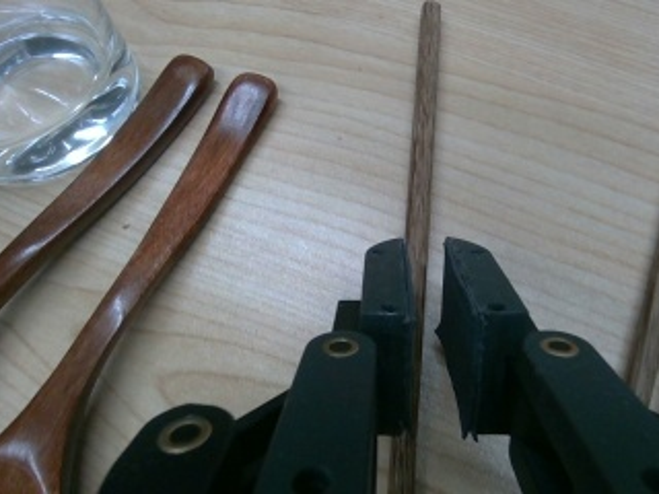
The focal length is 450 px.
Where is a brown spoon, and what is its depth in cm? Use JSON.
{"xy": [174, 99], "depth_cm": 14.1}
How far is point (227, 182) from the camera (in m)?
0.134
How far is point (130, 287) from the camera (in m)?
0.115
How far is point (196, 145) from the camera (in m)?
0.142
